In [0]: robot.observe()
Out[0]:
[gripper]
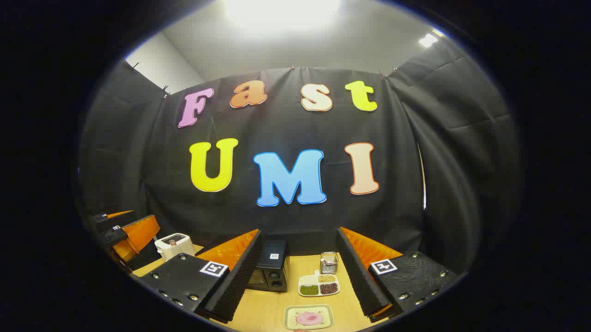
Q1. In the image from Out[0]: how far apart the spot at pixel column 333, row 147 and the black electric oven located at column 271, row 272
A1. 70.9 cm or so.

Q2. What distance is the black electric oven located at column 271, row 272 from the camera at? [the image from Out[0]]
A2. I'd say 37.8 cm.

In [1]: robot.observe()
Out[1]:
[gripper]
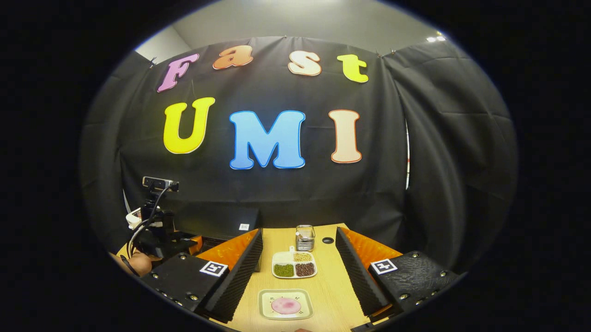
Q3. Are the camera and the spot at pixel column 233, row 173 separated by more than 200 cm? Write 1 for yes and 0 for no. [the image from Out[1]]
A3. 0

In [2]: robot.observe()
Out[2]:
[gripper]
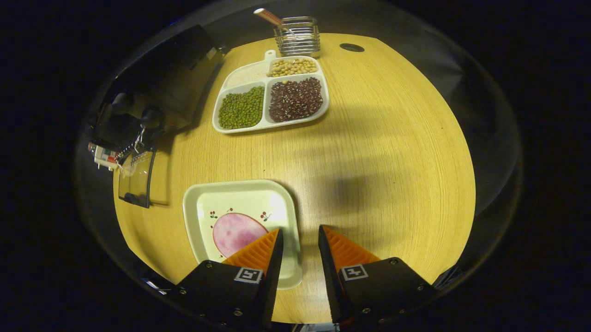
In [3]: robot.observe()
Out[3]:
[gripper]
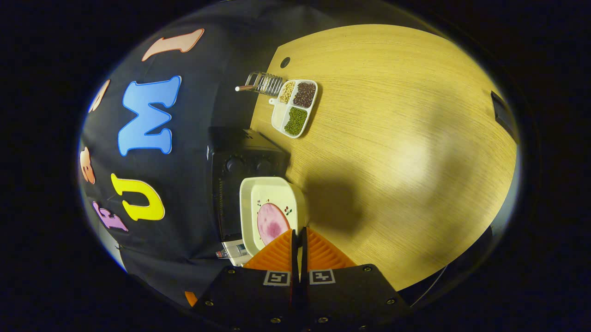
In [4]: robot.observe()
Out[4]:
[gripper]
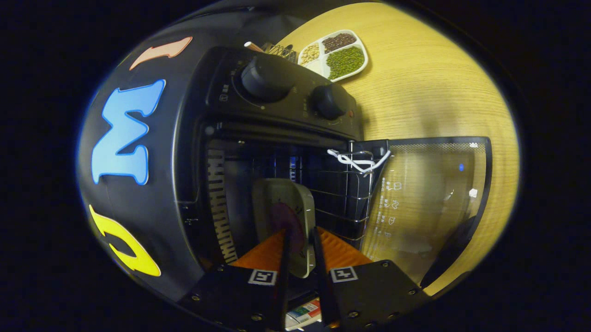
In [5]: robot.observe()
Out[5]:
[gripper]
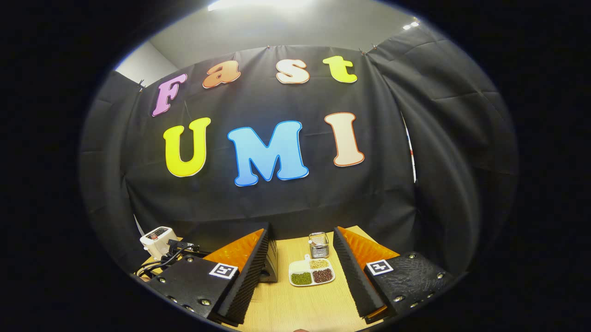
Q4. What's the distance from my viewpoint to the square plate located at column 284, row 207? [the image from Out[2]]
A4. Estimated at 16.7 cm.

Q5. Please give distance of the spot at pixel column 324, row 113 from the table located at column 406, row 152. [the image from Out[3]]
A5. Roughly 18.2 cm in a straight line.

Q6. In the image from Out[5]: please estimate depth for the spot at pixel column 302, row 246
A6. The camera is 64.5 cm from the spot at pixel column 302, row 246.

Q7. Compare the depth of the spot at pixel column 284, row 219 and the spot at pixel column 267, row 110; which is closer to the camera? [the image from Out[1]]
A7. The spot at pixel column 267, row 110 is the nearer one.

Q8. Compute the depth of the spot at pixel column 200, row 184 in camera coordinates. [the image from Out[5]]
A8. I'd estimate 63.8 cm.

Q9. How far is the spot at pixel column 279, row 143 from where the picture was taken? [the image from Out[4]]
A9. It's roughly 9.3 cm from the lens.

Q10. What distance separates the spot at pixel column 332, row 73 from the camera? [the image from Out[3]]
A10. I'd say 24.6 cm.

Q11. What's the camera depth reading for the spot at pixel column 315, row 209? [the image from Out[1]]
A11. 75.7 cm from the camera.

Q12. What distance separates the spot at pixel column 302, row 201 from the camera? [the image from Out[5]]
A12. Somewhere near 71.1 cm.

